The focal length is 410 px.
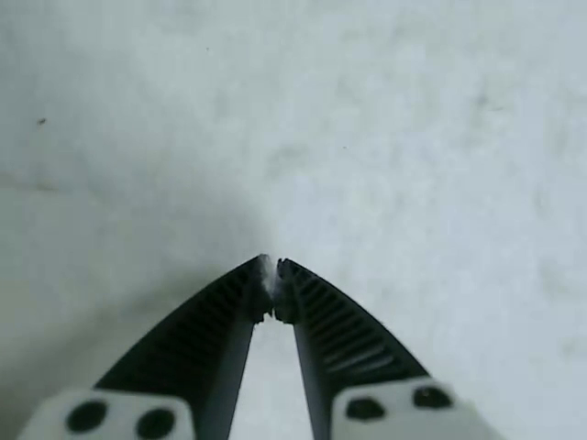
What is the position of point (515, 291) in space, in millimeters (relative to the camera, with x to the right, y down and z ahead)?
(98, 33, 191)

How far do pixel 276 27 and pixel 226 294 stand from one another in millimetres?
104

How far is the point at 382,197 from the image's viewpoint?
172 mm

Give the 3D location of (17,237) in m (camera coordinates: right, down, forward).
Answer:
(-0.095, 0.006, 0.137)

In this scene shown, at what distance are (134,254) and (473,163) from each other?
145mm

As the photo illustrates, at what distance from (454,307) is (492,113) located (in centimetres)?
8.8

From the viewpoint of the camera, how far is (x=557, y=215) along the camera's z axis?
0.196m

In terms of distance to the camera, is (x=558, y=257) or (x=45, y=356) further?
(x=558, y=257)

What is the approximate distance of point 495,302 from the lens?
18.9 centimetres

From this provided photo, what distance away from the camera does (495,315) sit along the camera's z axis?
189 millimetres

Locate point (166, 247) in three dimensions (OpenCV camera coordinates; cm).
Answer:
(-4.9, 1.0, 15.0)

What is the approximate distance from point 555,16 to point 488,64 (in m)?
0.047

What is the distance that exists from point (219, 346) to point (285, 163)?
82 mm

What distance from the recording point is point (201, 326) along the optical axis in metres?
0.105

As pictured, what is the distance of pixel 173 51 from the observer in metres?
0.149

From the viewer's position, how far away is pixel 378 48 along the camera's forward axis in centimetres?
16.9

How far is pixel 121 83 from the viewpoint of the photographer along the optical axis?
0.476 feet

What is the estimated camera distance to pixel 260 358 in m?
0.162

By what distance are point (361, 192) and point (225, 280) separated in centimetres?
7.4
